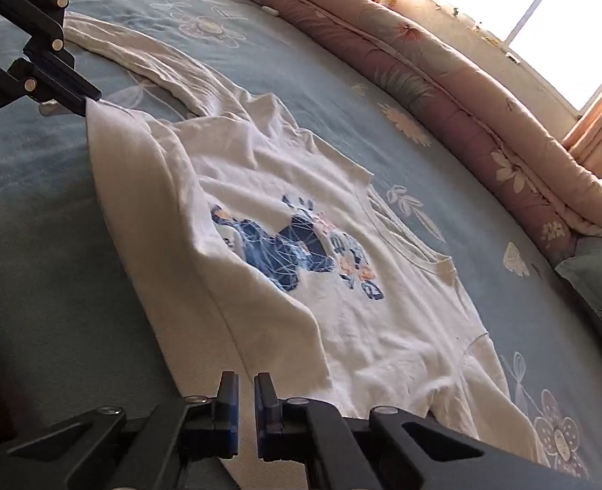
As for pixel <454, 245> and pixel <62, 118>, the farther away is pixel <454, 245>.
Comparing pixel <420, 368> with pixel <231, 426>, the object at greater depth is pixel <420, 368>.
Of the two, pixel <326, 291> and pixel <483, 253>, the one nearest the camera is pixel <326, 291>.
From where the picture was taken, pixel <509, 441> is about 32cm away.
Measured point to point, pixel <454, 245> and pixel <509, 441> are 32cm apart.
